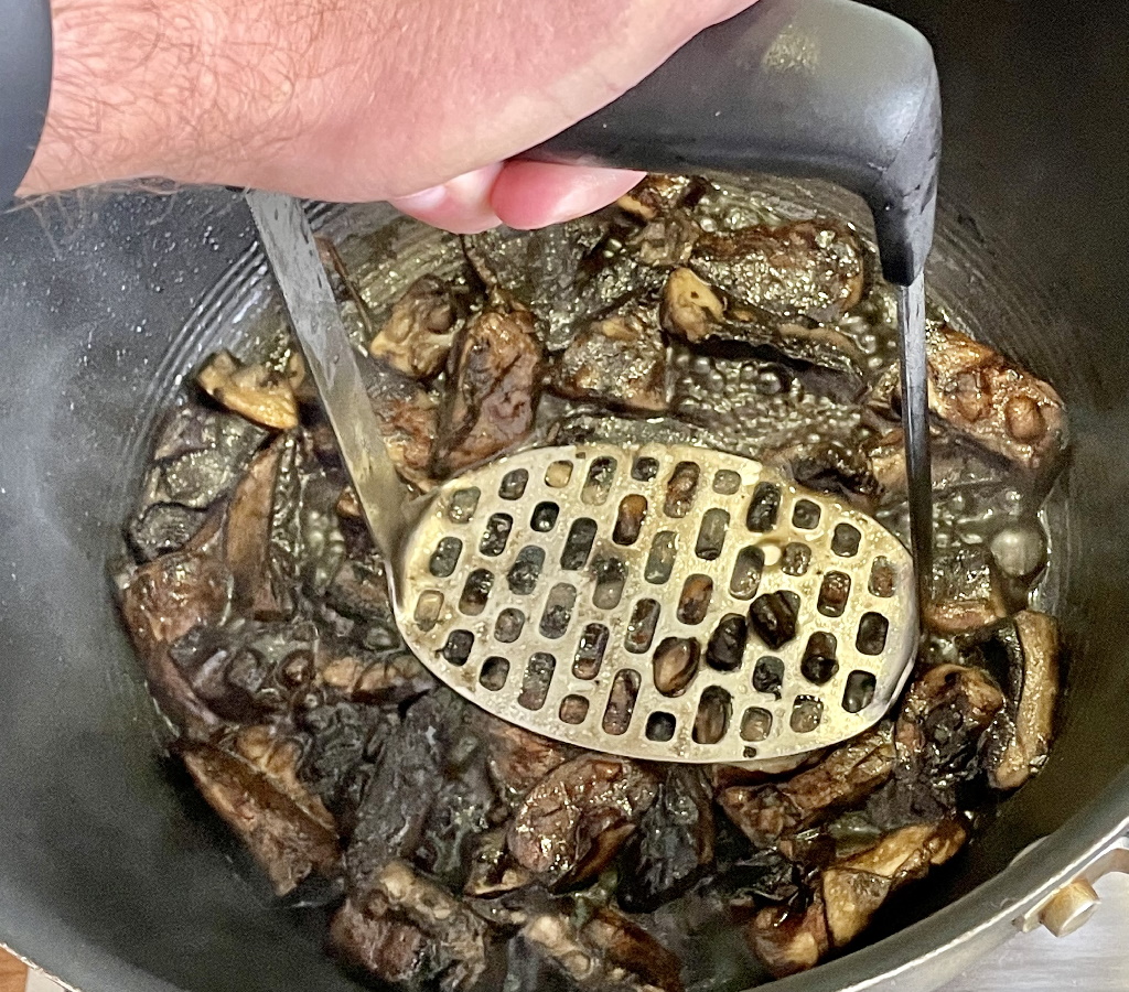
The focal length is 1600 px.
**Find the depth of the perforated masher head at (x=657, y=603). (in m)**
I'd estimate 0.318 m.

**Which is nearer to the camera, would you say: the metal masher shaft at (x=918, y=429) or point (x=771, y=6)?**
Point (x=771, y=6) is in front.

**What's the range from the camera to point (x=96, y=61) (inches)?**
8.8 in.

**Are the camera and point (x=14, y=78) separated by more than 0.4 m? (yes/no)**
No

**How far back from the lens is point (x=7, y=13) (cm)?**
20.8 cm from the camera.

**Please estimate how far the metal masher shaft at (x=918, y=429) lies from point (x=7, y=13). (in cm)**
I get 17.1 cm.

